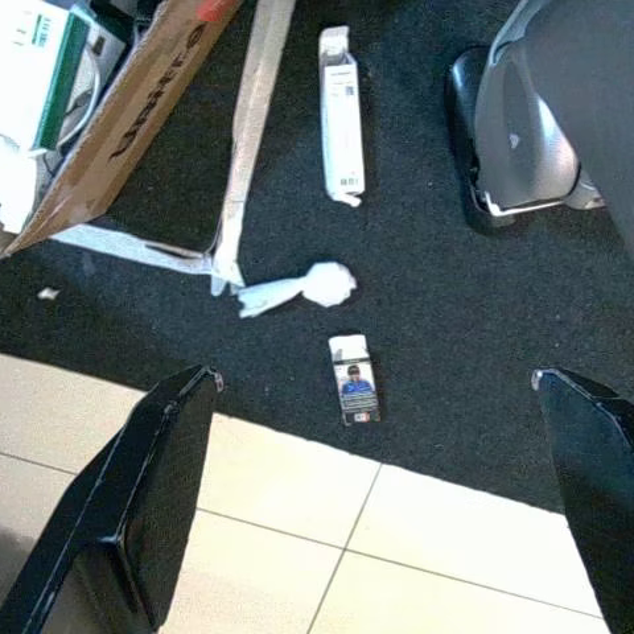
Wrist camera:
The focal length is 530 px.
depth reading for the small printed card (metres) ... 0.670
the crumpled white scrap camera depth (metres) ... 0.621
length of the long white packet (metres) ... 0.175
distance the small printed card to the crumpled white scrap (metres) ... 0.139
the long white packet camera range (metres) ... 0.542
